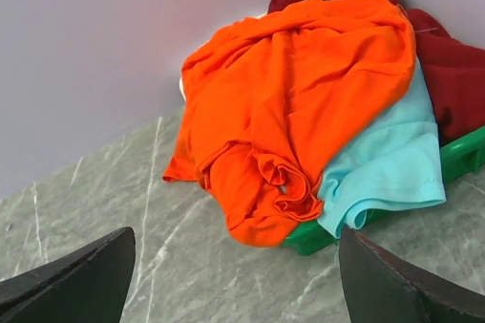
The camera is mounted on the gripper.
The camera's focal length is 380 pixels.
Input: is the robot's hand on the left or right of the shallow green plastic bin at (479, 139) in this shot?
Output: left
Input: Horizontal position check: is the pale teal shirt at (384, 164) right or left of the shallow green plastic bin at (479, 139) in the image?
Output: left
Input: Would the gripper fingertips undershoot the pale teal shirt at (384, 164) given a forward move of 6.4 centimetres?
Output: yes
